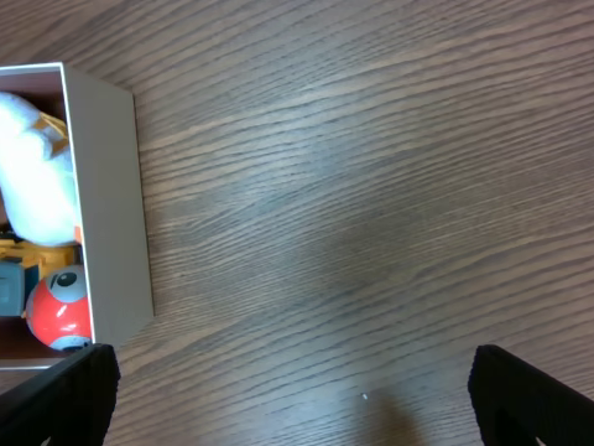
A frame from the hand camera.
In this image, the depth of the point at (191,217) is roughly 13.2 inches.
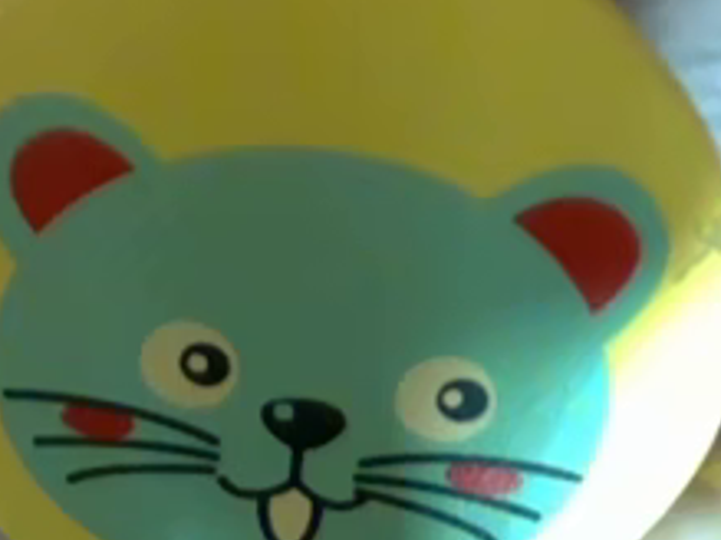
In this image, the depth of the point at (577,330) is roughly 2.8 inches.
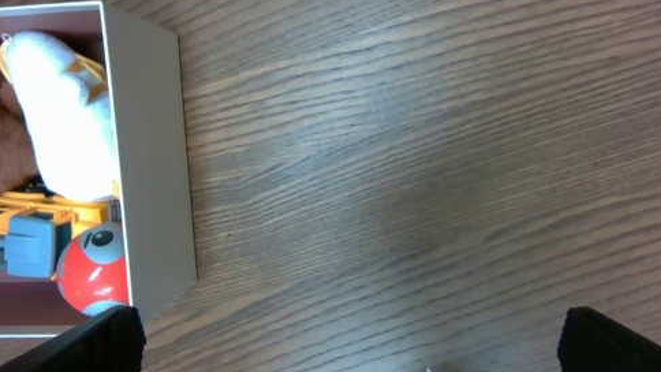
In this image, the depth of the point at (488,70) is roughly 12.2 inches.
